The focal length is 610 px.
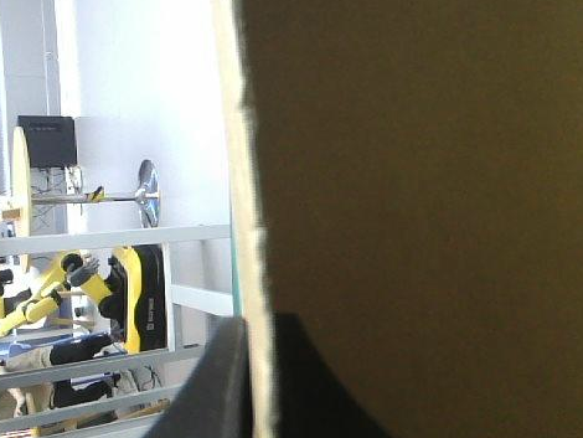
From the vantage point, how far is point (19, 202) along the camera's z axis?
3304mm

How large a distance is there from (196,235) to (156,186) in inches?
59.71

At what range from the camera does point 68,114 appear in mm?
5440

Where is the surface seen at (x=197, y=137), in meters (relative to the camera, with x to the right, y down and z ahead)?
(-0.449, -0.394, 2.906)

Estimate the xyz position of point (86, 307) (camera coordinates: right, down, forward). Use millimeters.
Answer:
(-1507, 648, 4457)

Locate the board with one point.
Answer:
(445,180)

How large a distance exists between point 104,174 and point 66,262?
124.1cm

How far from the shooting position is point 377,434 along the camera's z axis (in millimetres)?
78

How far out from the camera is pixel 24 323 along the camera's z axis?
3.30 metres

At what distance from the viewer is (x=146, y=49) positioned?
11.515 ft

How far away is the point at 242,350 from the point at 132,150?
3958 mm

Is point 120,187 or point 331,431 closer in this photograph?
point 331,431

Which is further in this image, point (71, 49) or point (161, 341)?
point (71, 49)

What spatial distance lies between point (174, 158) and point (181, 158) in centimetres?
10.9

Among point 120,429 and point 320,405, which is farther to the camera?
point 120,429

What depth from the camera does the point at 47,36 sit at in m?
5.46

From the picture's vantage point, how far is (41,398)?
3325 mm

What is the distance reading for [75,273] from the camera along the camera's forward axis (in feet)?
11.16
